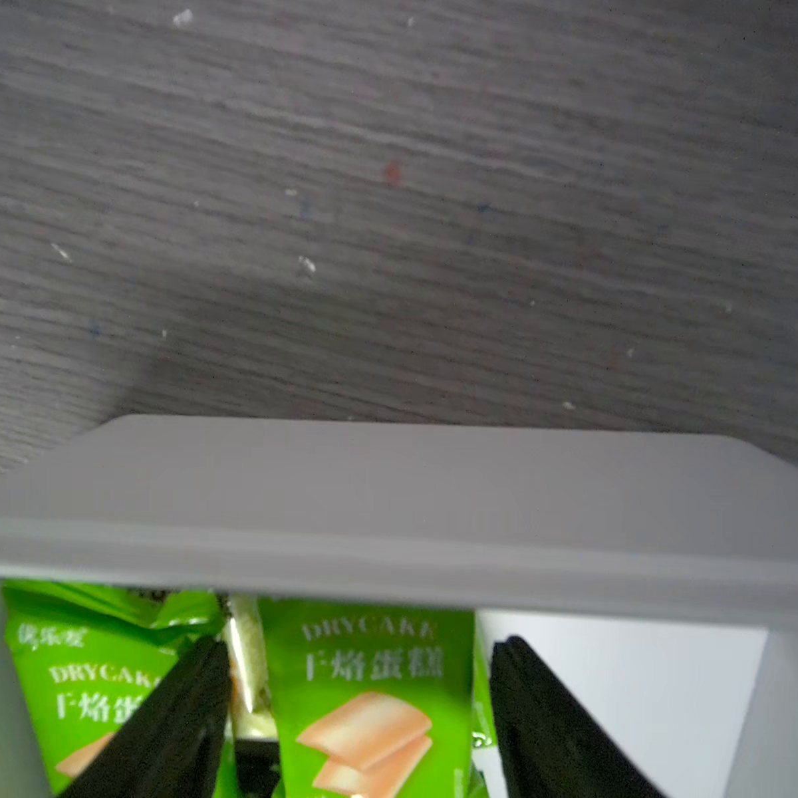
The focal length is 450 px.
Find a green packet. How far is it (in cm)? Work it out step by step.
Pixel: (371, 671)
Edge pixels: (272, 698), (471, 698)
Apparent span = 471 - 272 = 199 px
True span ~ 3.9 cm
Distance from the camera = focal length * true span / apparent span = 450 * 3.9 / 199 = 8.8 cm
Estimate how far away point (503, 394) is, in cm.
10.8
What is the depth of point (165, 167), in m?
0.103
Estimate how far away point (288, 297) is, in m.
0.107
